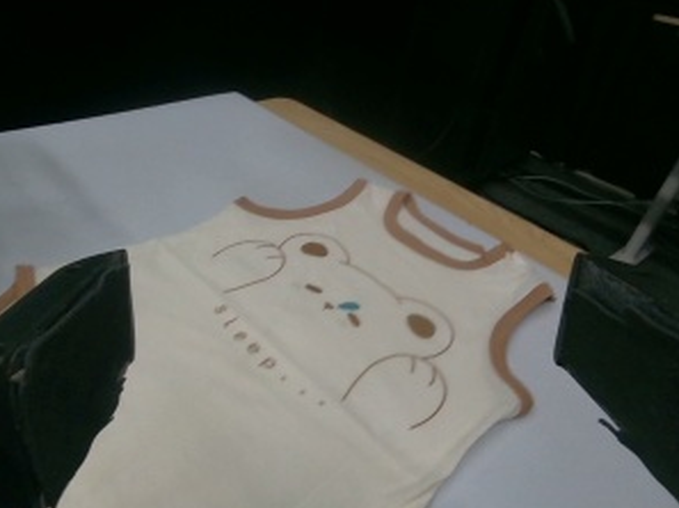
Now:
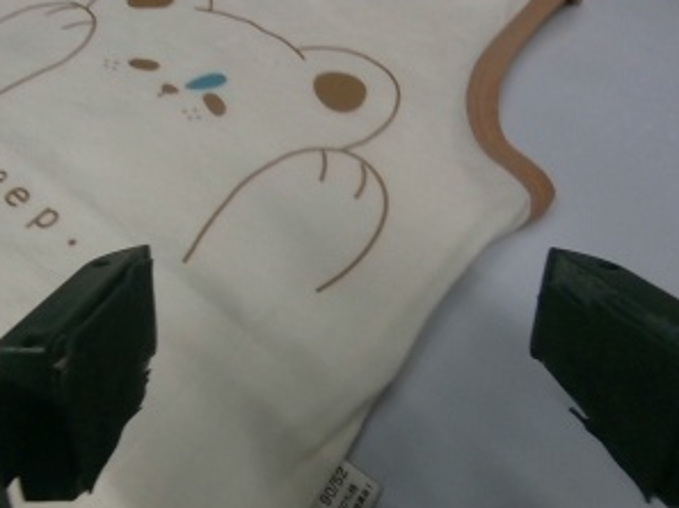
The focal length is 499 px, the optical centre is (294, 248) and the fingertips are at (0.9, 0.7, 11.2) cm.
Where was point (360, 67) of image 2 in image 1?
[431, 314]
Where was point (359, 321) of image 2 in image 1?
[431, 447]
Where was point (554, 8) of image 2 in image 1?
[540, 301]
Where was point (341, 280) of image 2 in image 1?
[422, 425]
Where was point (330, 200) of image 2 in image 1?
[416, 383]
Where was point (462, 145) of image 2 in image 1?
[486, 368]
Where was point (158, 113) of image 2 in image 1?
[324, 318]
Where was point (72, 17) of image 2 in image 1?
[271, 252]
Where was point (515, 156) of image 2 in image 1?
[513, 380]
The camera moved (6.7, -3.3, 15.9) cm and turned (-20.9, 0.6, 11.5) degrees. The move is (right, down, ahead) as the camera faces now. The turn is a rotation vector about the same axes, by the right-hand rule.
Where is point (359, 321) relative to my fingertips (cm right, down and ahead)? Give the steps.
Same point in image 1: (431, 447)
Lens distortion: small
Without the rotation = (431, 447) rotated by (20.9, -0.6, -11.5) degrees = (434, 228)
Shift in y = 228 - 321 = -93 px
Pixels from centre = 228 - 248 = -20 px
Depth = (focal length * move down - pixels from centre * move ahead) / shift = (499 * (-3.3) - (-20) * 15.9) / (-93) = (-1646.7 - (-318)) / (-93) = -1328.7 / (-93) = 14.3 cm
Right of the camera = (x - centre x) * depth / focal length = (359 - 294) * 14.3 / 499 = 1.9 cm
Down from the camera = (y - centre y) * depth / focal length = (321 - 248) * 14.3 / 499 = 2.1 cm
From the fingertips = (right, down, depth) - fingertips = (1.9, 2.1, 14.3) - (0.9, 0.7, 11.2) = (1.0, 1.4, 3.1) cm
Would closing now pinch that exact spot? no
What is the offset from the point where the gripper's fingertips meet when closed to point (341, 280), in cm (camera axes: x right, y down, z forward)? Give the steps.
Same point in image 1: (422, 425)
Lens distortion: small
Without the rotation = (422, 425) rotated by (20.9, -0.6, -11.5) degrees = (424, 210)
Shift in x = 424 - 341 = 83 px
Pixels from centre = 424 - 294 = 130 px
Depth = (focal length * move right - pixels from centre * move ahead) / shift = (499 * 6.7 - 130 * 15.9) / 83 = (3343.3 - 2067) / 83 = 1276.3 / 83 = 15.4 cm
Right of the camera = (x - centre x) * depth / focal length = (341 - 294) * 15.4 / 499 = 1.5 cm
Down from the camera = (y - centre y) * depth / focal length = (280 - 248) * 15.4 / 499 = 1.0 cm
From the fingertips = (right, down, depth) - fingertips = (1.5, 1.0, 15.4) - (0.9, 0.7, 11.2) = (0.6, 0.3, 4.2) cm
Would closing now pinch that exact spot? no
